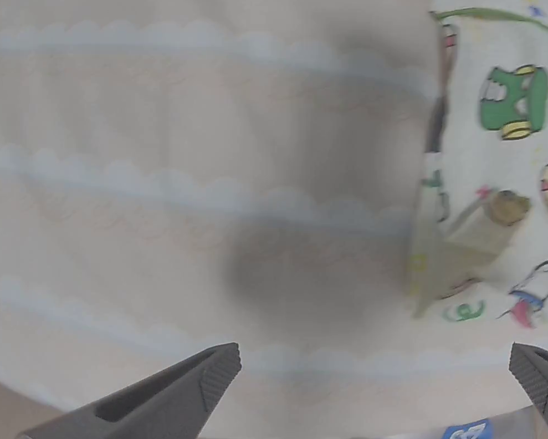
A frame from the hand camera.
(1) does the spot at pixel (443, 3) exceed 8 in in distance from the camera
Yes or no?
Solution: No
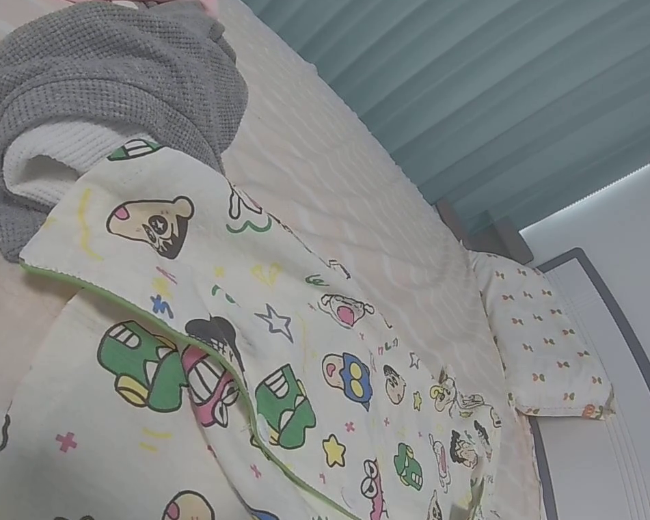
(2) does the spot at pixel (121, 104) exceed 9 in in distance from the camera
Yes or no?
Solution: No
